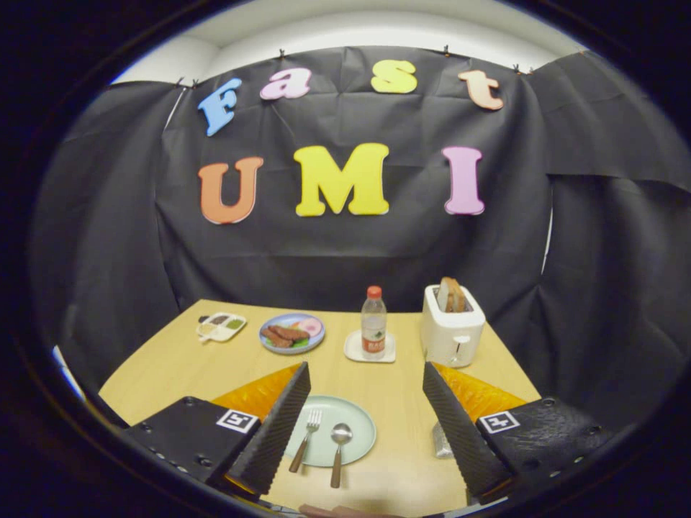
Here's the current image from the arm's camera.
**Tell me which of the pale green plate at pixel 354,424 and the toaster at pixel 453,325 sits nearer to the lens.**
pale green plate

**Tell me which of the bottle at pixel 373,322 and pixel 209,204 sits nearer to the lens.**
bottle at pixel 373,322

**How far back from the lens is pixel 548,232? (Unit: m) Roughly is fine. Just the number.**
0.66

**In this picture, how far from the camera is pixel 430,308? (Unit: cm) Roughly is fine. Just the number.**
51

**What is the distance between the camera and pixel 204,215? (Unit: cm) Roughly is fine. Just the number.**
88

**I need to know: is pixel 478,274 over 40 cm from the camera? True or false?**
True.

